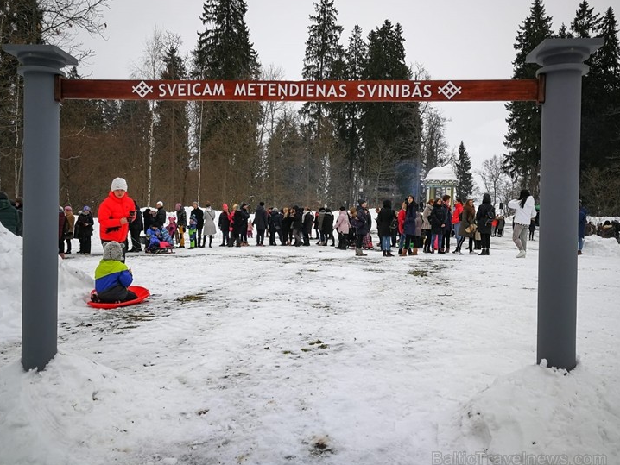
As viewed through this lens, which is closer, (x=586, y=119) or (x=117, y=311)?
(x=117, y=311)

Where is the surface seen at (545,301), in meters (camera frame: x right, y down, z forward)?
(1.72, 0.50, 3.23)

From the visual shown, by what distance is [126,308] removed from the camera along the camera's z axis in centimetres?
666

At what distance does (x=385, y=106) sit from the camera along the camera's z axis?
45881mm

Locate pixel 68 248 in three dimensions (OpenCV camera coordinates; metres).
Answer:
(-8.67, 0.59, 15.74)

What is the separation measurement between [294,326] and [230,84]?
3.11 metres

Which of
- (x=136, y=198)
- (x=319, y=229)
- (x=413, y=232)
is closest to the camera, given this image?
(x=413, y=232)

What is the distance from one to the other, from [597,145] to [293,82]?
4415 cm

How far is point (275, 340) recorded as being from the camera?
5.00 meters

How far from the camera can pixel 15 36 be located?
988 cm

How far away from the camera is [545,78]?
10.6 feet

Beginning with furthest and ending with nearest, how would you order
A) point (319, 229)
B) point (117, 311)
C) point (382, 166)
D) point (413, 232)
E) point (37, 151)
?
point (382, 166)
point (319, 229)
point (413, 232)
point (117, 311)
point (37, 151)

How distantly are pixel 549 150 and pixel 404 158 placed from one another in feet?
151

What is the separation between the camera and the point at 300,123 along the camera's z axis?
4494 cm

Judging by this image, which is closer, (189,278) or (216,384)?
(216,384)

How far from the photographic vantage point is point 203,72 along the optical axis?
3734cm

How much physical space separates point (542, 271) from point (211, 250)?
1490 cm

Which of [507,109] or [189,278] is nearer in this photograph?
[189,278]

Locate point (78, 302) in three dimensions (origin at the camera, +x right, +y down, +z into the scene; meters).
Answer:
(-3.60, 1.09, 6.81)

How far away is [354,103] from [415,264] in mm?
37228

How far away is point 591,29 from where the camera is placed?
139 ft

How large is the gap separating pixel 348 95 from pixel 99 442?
3.12m

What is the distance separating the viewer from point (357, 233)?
52.5 feet
